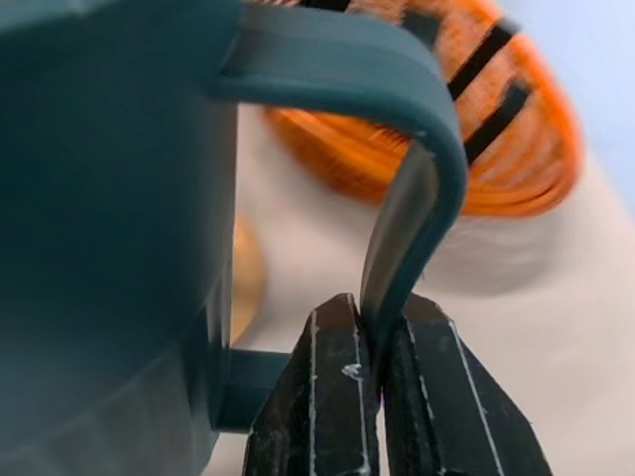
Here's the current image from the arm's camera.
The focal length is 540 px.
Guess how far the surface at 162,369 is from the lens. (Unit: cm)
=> Approx. 8 centimeters.
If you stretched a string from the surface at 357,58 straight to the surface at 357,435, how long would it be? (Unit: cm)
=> Approx. 4 centimeters.
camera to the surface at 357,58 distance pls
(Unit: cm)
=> Approx. 6 centimeters.
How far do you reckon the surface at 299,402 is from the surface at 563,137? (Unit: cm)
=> Approx. 34 centimeters.
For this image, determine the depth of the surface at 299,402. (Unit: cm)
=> Approx. 7 centimeters.
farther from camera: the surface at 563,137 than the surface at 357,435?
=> Yep.
